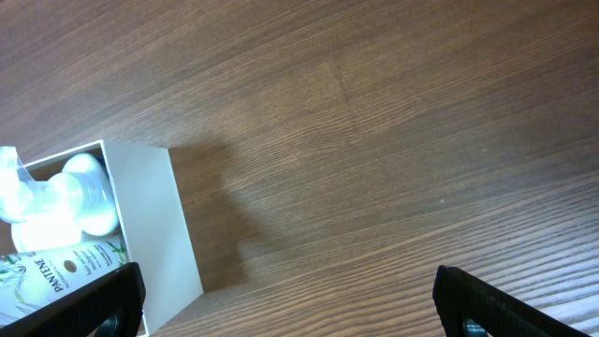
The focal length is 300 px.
Where does the white plastic tube at 42,275 sit laterally compared with the fingertips, in centimetres? A rough figure will do. Answer: In the left-right direction, the white plastic tube at 42,275 is displaced from the claw by 20cm left.
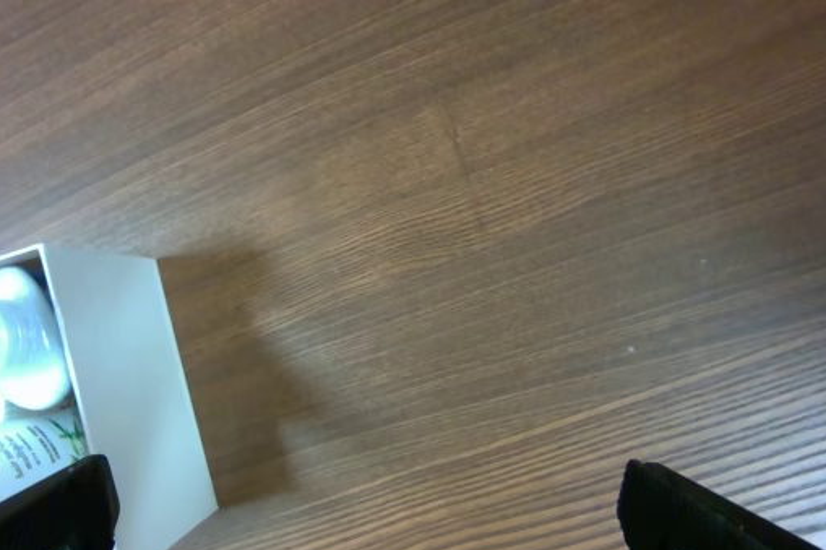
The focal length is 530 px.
Where does the box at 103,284 sit laterally compared with the fingertips, in centimetres? A rough figure will do. Answer: In the left-right direction, the box is displaced from the claw by 17cm left.
